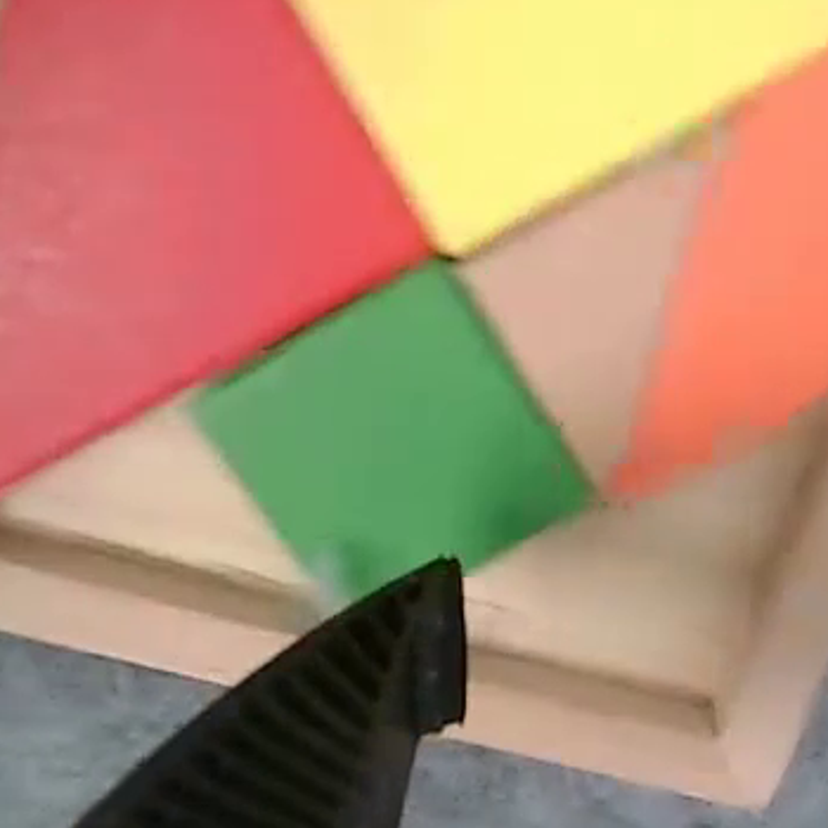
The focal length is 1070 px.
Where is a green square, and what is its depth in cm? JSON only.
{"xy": [389, 438], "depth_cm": 13.5}
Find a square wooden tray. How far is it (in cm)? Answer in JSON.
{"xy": [656, 639], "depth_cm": 15.1}
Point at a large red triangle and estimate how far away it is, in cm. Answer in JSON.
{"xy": [188, 195], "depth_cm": 12.7}
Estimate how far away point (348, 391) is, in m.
0.133
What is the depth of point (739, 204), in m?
0.129
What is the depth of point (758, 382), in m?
0.134
